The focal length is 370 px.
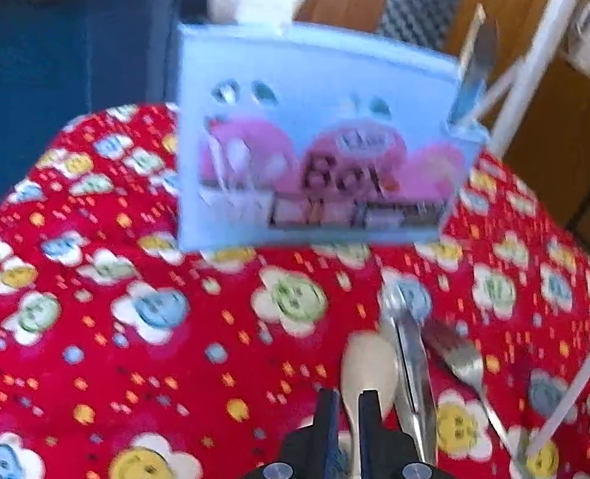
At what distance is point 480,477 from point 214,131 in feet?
0.71

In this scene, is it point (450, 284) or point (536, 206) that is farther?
point (536, 206)

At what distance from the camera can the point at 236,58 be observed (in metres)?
0.16

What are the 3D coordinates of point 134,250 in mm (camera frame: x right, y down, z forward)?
(-105, 4, 226)

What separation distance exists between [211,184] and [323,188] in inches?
2.50

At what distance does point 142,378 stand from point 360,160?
6.24 inches

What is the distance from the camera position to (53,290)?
0.590 ft

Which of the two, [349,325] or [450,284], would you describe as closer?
[349,325]

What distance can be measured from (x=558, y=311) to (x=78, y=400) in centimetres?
32.0

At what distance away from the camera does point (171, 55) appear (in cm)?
98.0

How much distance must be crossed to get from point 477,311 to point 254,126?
0.18 metres

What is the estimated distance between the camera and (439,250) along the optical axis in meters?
0.25

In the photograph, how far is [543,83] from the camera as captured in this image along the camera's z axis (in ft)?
3.34

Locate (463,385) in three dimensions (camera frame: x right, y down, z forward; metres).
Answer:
(0.090, 0.077, 0.170)

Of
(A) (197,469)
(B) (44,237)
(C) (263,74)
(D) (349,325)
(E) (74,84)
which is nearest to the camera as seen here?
(A) (197,469)

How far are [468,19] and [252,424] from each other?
4.752 feet

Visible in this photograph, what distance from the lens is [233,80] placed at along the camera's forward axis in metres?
0.17

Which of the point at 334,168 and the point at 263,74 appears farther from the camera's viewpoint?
the point at 334,168

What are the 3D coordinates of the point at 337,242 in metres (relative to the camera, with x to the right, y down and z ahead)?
(0.027, 0.002, 0.238)

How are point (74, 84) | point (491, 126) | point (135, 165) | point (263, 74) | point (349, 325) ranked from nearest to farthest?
point (263, 74) < point (349, 325) < point (135, 165) < point (74, 84) < point (491, 126)

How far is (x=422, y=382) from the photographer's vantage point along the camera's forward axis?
0.547 ft

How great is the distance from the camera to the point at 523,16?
3.300ft

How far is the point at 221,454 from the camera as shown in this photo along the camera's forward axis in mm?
132
